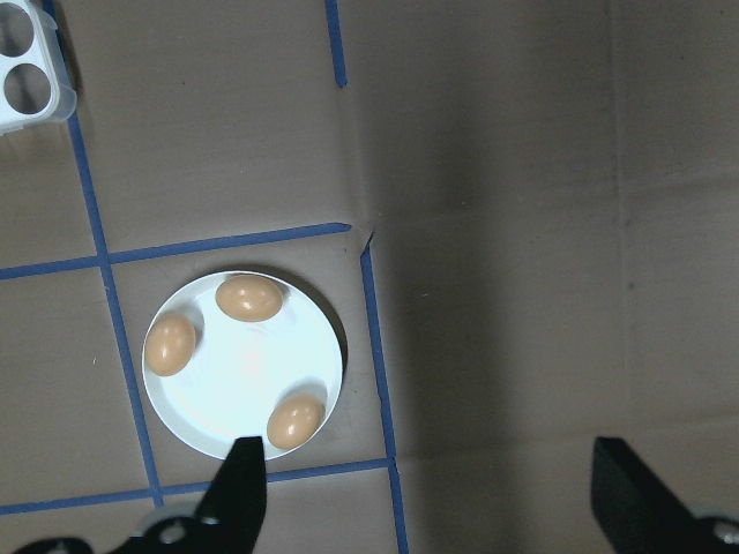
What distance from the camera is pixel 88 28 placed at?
0.456 metres

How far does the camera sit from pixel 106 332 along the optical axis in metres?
0.505

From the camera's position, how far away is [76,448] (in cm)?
52.7

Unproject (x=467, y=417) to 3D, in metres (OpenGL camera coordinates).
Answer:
(0.090, -0.136, -0.518)

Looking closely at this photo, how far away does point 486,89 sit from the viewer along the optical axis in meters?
0.463

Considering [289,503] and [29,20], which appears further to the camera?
[289,503]

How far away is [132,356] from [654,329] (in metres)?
0.494

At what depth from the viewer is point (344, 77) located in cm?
46.2

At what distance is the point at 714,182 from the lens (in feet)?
1.560

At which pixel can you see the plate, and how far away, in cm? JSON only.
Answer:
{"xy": [238, 374], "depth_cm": 50.6}

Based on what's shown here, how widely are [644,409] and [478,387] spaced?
162 millimetres

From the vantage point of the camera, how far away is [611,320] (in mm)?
499

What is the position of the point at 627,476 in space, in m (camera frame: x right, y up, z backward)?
(0.056, -0.044, -0.119)

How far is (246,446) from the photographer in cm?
13.4

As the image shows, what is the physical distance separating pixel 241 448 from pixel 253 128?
1.266 ft

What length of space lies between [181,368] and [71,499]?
0.648 feet
